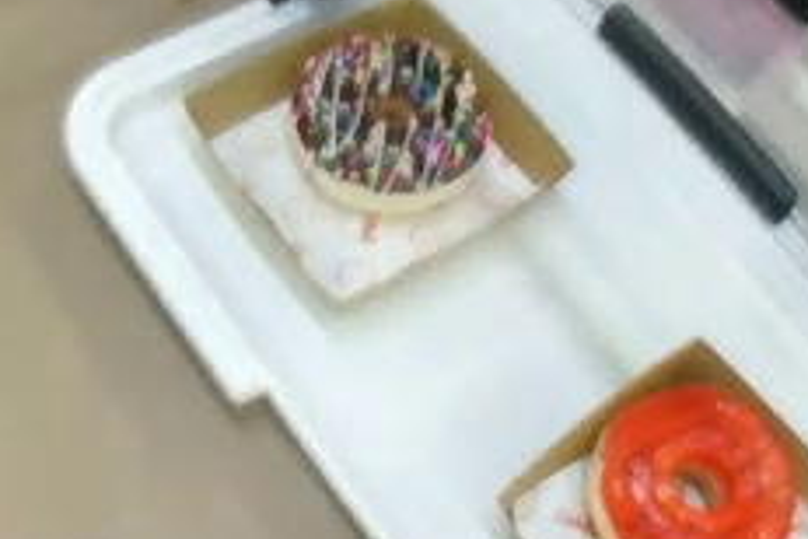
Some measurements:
the sprinkled donut near column 386, row 117 grip opening: 92 mm.
the red-glazed donut near column 690, row 484 to the cardboard tray near column 264, row 82 dist: 273 mm.
distance from camera to the cardboard tray near column 264, row 82: 602 mm.
